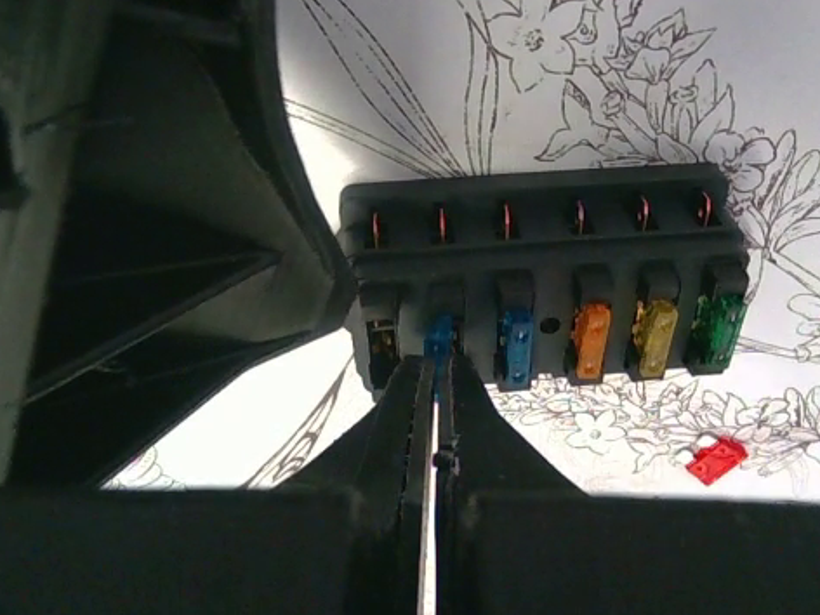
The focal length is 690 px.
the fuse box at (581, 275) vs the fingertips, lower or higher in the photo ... higher
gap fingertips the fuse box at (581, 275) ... 42 millimetres
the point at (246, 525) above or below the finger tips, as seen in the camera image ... below
